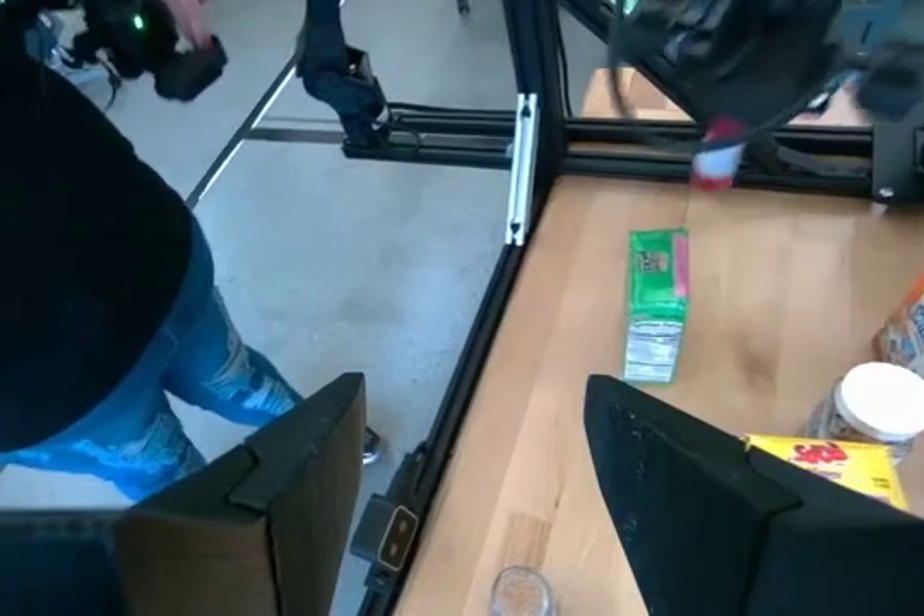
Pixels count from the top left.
Operator: If the left and right halves of the photo were swapped, would the white-capped jar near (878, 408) end up in the right half?
Robot: No.
Operator: To keep clear of the white-capped jar, should the operator jog the gripper to the left or right, as seen in the camera image?
Robot: Left.
Operator: If only the left half of the picture were kept, would the green box near (657, 293) be cropped out?
Robot: Yes.
Operator: Moving sideways at a steady speed, the green box near (657, 293) would exit the picture slowest by heading which way, right or left?
Robot: Left.
